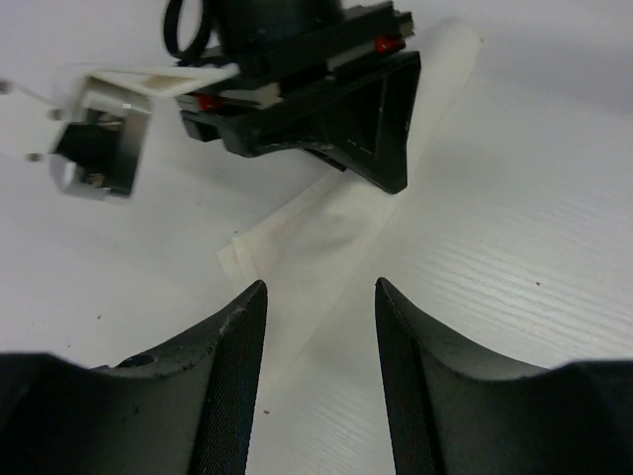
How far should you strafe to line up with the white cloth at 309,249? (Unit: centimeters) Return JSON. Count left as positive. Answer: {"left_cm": 0.6}
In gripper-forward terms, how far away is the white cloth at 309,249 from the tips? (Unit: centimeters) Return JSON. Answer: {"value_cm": 7.2}
